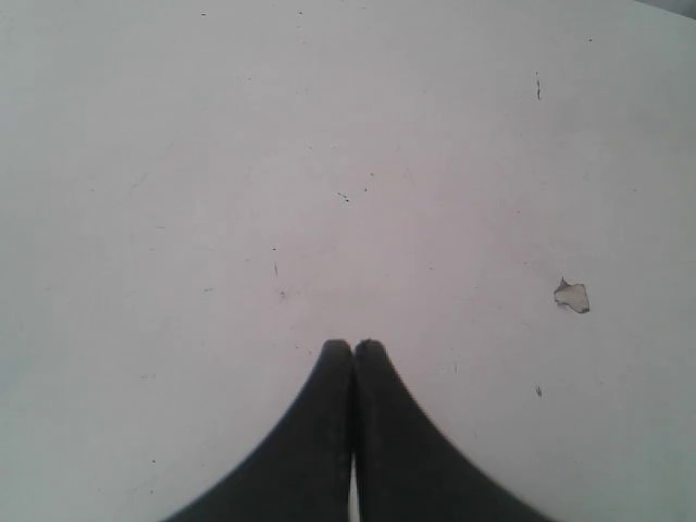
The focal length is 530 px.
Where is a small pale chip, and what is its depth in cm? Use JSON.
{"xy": [571, 296], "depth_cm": 30.8}
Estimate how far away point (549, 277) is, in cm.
31.3
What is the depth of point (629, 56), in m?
0.528
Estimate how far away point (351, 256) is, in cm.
29.4
